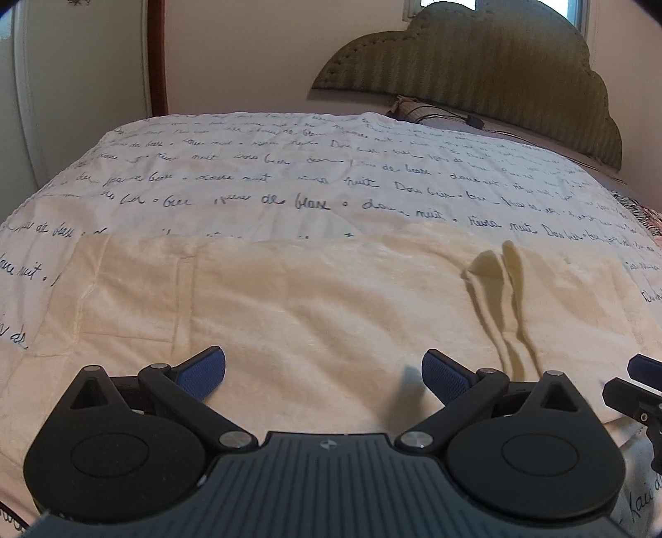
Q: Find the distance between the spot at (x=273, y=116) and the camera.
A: 588 millimetres.
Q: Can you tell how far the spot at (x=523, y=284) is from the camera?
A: 201 millimetres.
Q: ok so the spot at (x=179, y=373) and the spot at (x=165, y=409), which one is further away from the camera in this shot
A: The spot at (x=179, y=373).
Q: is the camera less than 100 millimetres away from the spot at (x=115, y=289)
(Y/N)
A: N.
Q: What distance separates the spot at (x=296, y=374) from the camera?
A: 165 millimetres.
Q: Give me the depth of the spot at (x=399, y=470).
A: 52 millimetres.
